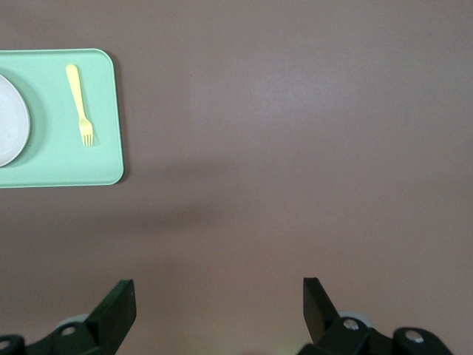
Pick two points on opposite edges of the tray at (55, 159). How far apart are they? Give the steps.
True size ≈ 26.8 cm
Edges: (58, 50), (61, 185)
Size in pixels = √((61 − 58)² + (185 − 50)²) = 135 px
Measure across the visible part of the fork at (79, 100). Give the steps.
True size ≈ 16.1 cm
Edges: (71, 64), (90, 146)
Size in pixels = √((90 − 71)² + (146 − 64)²) = 84 px
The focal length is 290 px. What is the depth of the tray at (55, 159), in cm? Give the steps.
Depth = focal length × true size ÷ size in pixels = 290 × 26.8 ÷ 135 = 57.6 cm
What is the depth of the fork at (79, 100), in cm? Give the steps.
Depth = focal length × true size ÷ size in pixels = 290 × 16.1 ÷ 84 = 55.6 cm
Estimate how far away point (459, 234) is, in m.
0.624
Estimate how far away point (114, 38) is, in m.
0.544
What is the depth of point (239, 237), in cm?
62.3
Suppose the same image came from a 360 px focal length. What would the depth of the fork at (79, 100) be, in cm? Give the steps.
Depth = focal length × true size ÷ size in pixels = 360 × 16.1 ÷ 84 = 69.0 cm
